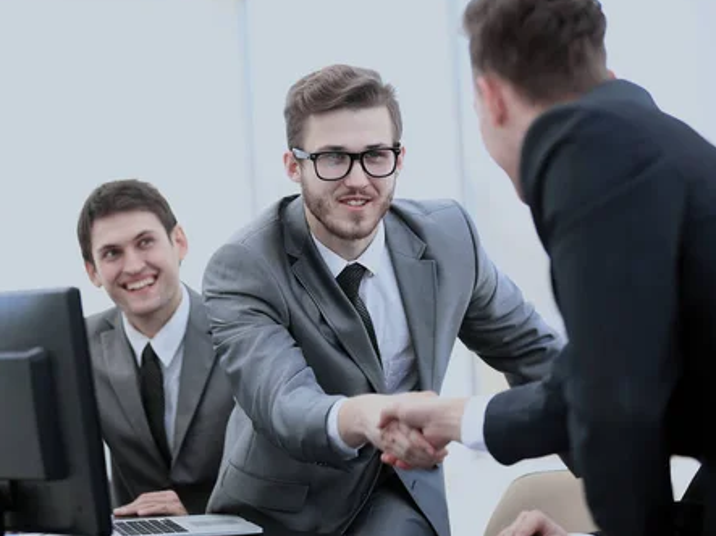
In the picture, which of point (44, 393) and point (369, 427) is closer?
point (44, 393)

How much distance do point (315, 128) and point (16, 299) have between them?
1195 millimetres

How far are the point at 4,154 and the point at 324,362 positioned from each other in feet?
19.1

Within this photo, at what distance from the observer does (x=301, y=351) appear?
3108 mm

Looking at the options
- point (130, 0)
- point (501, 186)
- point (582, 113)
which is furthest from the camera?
point (130, 0)

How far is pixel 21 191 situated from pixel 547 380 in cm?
694

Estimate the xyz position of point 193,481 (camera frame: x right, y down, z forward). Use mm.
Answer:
(-478, 621, 3798)

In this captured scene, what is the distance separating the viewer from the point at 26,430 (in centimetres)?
216

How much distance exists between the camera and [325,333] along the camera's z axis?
3164 millimetres

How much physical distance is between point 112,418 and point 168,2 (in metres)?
5.50

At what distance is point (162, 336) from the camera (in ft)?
13.0

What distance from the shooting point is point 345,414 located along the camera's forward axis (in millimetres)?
2729

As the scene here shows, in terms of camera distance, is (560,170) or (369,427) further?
(369,427)

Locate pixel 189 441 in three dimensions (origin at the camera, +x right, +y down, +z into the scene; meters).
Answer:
(-0.49, 0.50, 3.80)

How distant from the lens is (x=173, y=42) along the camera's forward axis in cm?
894

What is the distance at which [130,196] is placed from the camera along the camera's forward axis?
4074mm

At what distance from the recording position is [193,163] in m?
9.00

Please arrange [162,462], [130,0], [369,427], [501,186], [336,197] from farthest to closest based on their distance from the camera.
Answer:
[130,0] > [501,186] > [162,462] > [336,197] > [369,427]

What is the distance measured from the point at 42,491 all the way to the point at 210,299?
1.09 metres

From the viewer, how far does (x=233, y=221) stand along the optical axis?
356 inches

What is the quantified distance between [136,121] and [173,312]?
499 centimetres

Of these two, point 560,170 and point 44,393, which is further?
point 44,393

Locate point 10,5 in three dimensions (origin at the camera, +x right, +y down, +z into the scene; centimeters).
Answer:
(-224, -170, 844)
